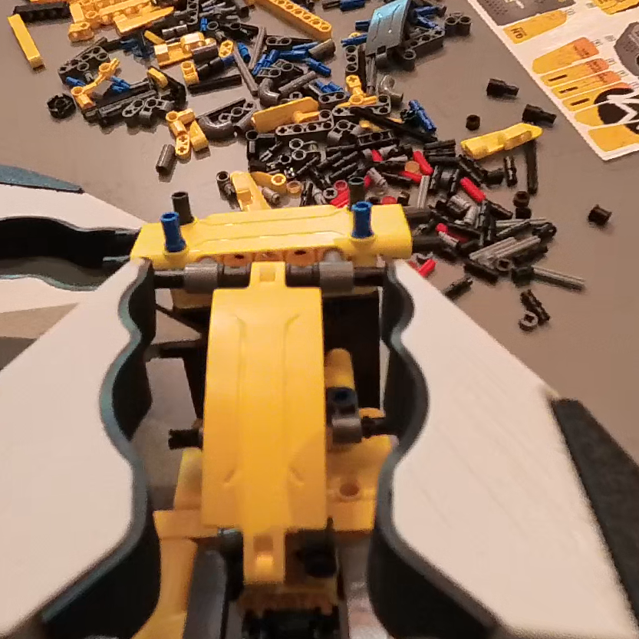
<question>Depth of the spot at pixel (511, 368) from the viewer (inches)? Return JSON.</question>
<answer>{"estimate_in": 4.0}</answer>
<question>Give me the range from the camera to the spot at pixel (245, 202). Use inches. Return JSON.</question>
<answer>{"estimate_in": 12.4}</answer>
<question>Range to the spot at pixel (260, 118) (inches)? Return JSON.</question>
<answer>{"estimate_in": 13.1}</answer>
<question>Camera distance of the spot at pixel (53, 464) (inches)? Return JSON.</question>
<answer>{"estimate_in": 3.1}</answer>
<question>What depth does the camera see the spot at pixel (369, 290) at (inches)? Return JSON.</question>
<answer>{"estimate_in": 6.2}</answer>
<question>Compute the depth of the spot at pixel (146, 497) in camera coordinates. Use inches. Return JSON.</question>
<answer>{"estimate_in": 3.0}</answer>
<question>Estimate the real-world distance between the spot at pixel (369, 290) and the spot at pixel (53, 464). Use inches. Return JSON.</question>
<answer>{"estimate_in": 3.7}</answer>
